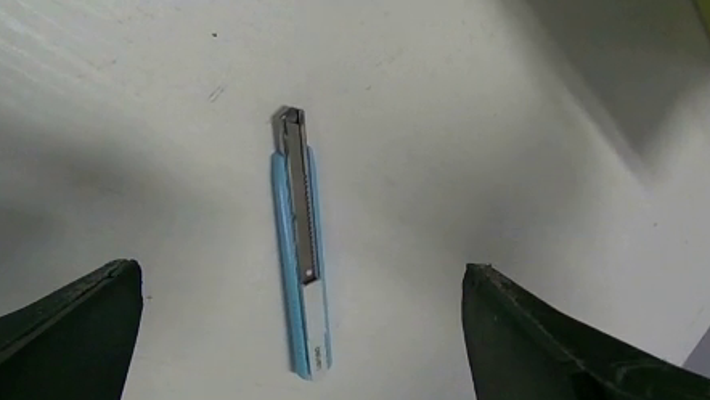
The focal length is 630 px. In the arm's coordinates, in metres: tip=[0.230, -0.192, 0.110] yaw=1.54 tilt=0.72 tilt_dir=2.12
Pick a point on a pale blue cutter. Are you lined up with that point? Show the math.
Pale blue cutter: at (294, 175)
Where the gripper would land if it went straight down: (141, 141)
Error right in the image ≈ 0.059 m
Error up in the image ≈ -0.028 m
Image right, in the arm's axes = (cos(yaw), sin(yaw)) = (cos(1.54), sin(1.54)) = (0.031, 1.000)
Image up, in the arm's axes = (-sin(yaw), cos(yaw)) = (-1.000, 0.031)
Move = error right × image right + error up × image up = 0.059 × (0.031, 1.000) + (-0.028) × (-1.000, 0.031) = (0.030, 0.058) m
New position = tip + move = (0.230, -0.192) + (0.030, 0.058) = (0.260, -0.134) m
Length of the move = √(0.030² + 0.058²) = 0.065 m
Lined up (within 0.02 m)? 0.065 ≥ 0.02, so no
